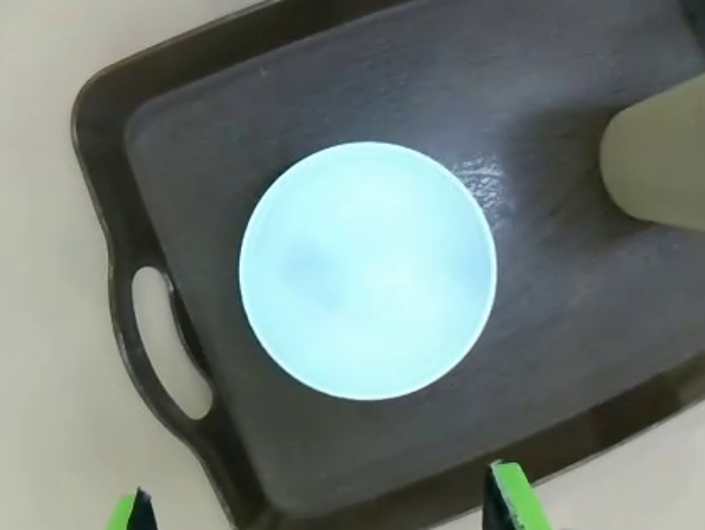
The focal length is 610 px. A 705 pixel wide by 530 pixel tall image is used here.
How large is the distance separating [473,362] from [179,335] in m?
0.164

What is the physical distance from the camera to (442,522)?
1.138 ft

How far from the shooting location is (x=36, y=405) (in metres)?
0.308

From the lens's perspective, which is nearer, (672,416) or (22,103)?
(22,103)

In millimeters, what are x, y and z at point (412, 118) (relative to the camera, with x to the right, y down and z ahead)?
(33, -77, 319)

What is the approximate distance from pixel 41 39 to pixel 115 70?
49mm

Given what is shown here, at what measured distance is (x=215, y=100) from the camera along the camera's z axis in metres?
0.304

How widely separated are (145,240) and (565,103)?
248 millimetres

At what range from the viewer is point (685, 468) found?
394mm

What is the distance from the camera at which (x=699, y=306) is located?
0.367 meters

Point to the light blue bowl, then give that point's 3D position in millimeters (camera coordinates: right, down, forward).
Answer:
(366, 270), at (7, 3, 312)

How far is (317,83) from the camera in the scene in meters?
0.310

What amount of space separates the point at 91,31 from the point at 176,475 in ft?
0.826

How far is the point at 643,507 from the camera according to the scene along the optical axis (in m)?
0.391

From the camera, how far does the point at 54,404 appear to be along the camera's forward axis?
1.016 ft

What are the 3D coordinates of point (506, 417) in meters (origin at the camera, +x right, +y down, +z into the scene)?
(0.093, 0.090, 0.351)
